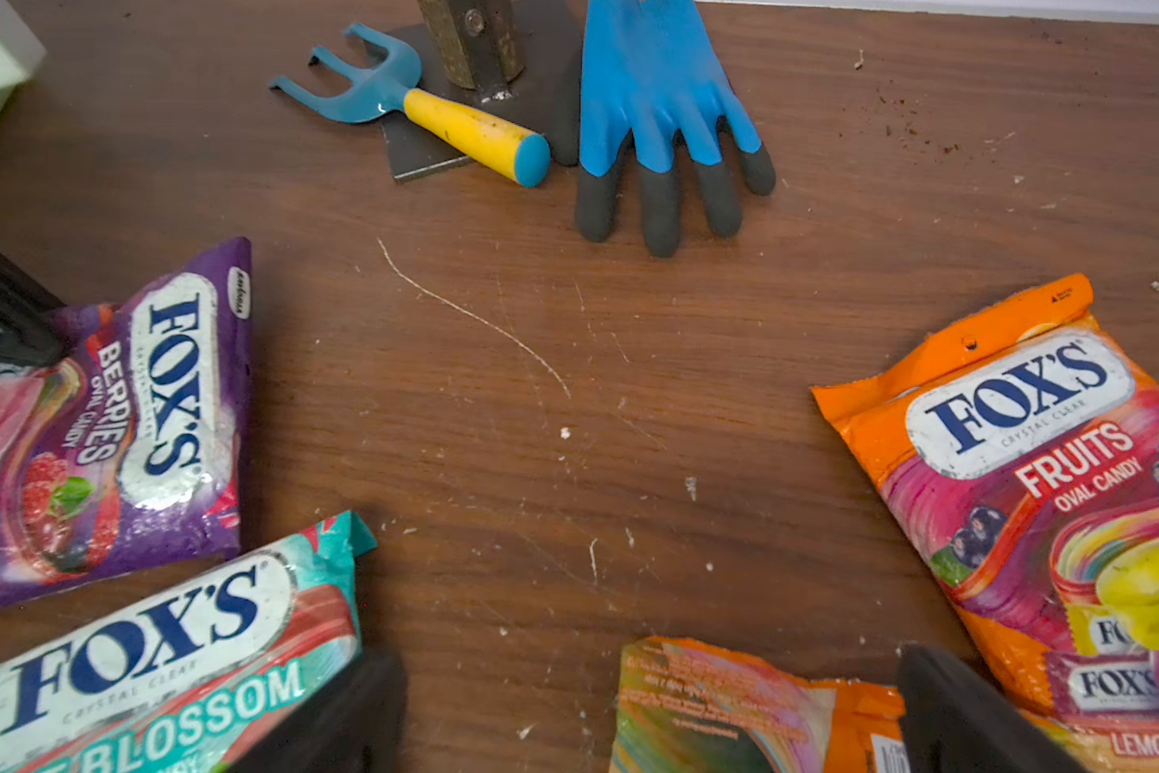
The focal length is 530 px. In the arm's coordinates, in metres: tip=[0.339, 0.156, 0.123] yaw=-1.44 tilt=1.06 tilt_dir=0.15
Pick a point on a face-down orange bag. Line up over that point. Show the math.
Face-down orange bag: pixel (734, 747)
Going straight down, the gripper lands at: (643, 720)
Offset right in the picture ~ 0.027 m
Offset up in the picture ~ -0.007 m
Picture right, in the arm's axes = (cos(yaw), sin(yaw)) = (cos(-1.44), sin(-1.44)) = (0.130, -0.991)
Picture up, in the arm's axes = (-sin(yaw), cos(yaw)) = (0.991, 0.130)
Move = offset right * picture right + offset up * picture up = 0.027 * (0.130, -0.991) + (-0.007) * (0.991, 0.130) = (-0.003, -0.028) m
Target = tip + move = (0.339, 0.156) + (-0.003, -0.028) = (0.336, 0.128) m
Length of the move = sqrt((-0.003)**2 + (-0.028)**2) = 0.028 m
Lined up before moving (within 0.02 m)? 0.028 >= 0.02, so no
